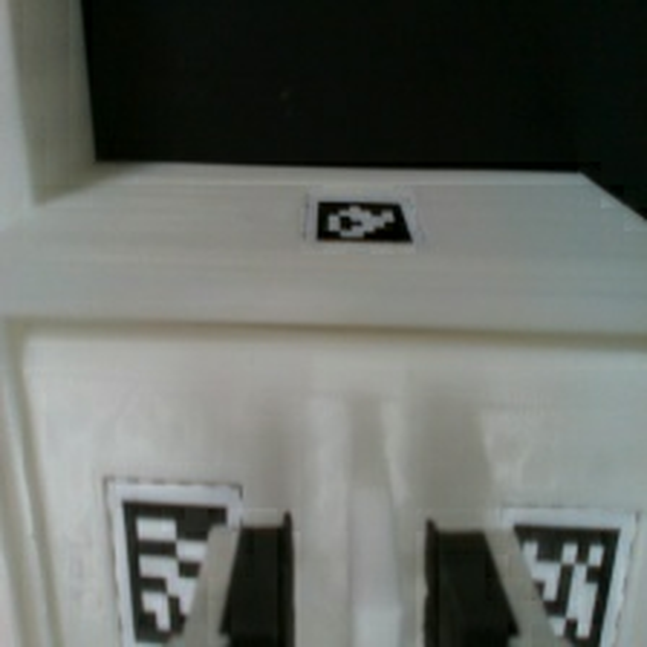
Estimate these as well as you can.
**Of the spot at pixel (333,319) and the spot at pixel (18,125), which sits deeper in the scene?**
the spot at pixel (18,125)

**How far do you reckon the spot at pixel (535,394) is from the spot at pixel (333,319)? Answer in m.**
~0.036 meters

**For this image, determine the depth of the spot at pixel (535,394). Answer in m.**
~0.080 meters

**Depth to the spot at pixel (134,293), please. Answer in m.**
~0.079 meters

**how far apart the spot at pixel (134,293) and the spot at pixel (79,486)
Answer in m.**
~0.025 meters

